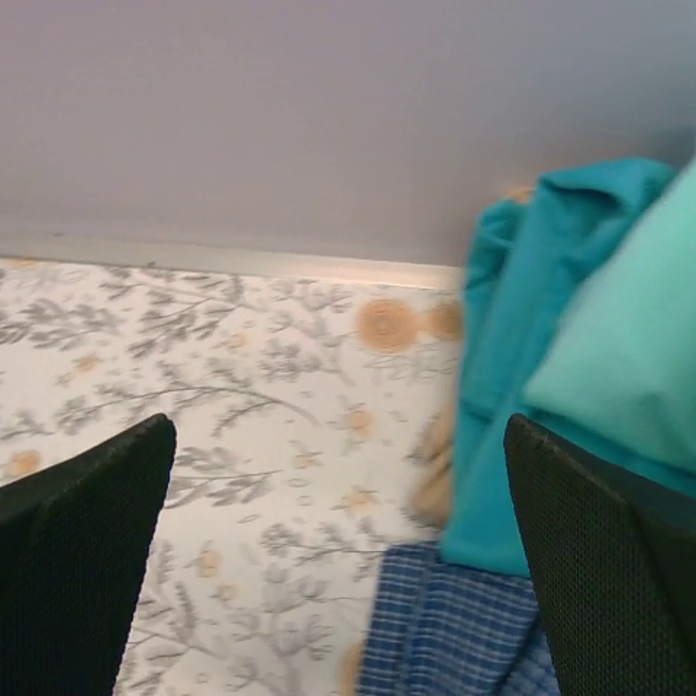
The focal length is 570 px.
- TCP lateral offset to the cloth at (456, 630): Right 2.2 inches.
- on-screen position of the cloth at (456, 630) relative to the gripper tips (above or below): Below.
